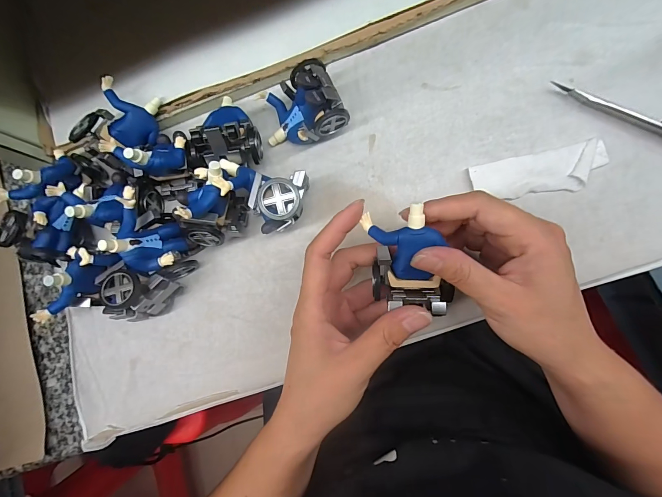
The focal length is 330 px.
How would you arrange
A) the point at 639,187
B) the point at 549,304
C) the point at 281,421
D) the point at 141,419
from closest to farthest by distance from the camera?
1. the point at 549,304
2. the point at 281,421
3. the point at 639,187
4. the point at 141,419

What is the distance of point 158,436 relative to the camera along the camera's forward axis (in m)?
0.60

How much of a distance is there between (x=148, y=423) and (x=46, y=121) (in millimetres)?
263

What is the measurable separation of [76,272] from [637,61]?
0.43 m

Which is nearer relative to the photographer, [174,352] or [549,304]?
[549,304]

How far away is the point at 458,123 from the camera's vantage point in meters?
0.25

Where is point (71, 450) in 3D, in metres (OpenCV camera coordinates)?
(-0.211, 0.164, 0.268)

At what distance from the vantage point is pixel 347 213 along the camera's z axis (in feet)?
0.64

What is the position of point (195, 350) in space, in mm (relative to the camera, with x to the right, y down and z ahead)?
(-108, 81, 262)

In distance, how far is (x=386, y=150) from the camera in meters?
0.26

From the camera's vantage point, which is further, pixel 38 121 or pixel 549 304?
pixel 38 121

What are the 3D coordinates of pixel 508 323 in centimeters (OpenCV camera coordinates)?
(9.5, 4.0, 17.6)

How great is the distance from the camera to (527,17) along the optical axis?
0.25 meters

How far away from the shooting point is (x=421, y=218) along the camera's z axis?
17.9 centimetres

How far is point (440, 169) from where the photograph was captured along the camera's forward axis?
0.25 m

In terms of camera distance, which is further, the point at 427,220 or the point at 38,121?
the point at 38,121

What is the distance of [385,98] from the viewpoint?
0.26 metres

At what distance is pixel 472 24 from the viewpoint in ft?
0.84

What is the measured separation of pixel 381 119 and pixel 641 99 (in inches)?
7.18

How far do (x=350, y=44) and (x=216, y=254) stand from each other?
19.5cm

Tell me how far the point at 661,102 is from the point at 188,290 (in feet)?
1.23

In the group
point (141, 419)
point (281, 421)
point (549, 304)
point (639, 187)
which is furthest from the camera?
point (141, 419)

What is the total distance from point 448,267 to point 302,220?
12.7 centimetres
